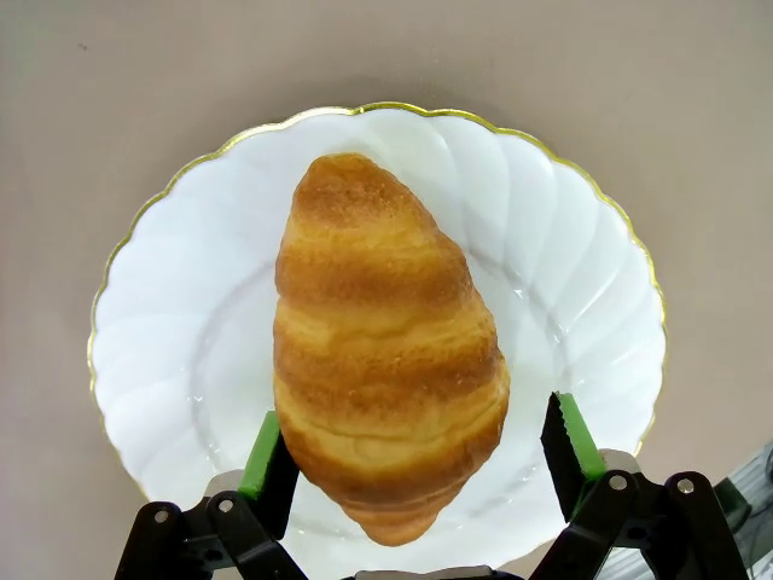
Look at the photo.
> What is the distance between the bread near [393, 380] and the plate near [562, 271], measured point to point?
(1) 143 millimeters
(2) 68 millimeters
(2)
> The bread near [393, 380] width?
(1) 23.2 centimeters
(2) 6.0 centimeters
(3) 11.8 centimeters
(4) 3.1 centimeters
(2)
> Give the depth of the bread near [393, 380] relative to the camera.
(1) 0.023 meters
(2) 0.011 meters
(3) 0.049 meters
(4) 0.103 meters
(4)
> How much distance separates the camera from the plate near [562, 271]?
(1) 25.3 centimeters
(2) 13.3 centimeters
(2)
